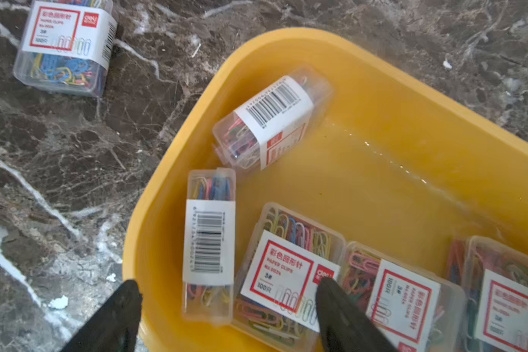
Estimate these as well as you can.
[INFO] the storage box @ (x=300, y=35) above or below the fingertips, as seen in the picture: above
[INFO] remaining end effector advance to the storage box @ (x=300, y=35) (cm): 8.1
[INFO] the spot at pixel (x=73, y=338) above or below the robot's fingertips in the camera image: below
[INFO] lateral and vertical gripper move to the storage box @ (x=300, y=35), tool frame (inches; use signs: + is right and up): [+1.4, +3.0]
